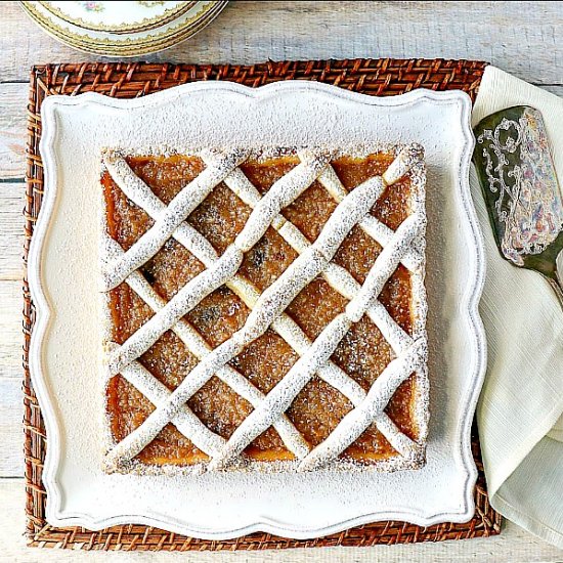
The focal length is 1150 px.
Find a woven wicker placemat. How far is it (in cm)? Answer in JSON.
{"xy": [245, 75], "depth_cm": 85.4}
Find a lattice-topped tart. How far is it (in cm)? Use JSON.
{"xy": [264, 310], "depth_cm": 79.1}
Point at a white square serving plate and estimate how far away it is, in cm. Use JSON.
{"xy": [81, 308], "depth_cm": 83.6}
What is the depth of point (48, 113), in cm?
83.1
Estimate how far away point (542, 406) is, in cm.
84.0
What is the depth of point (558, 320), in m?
0.85
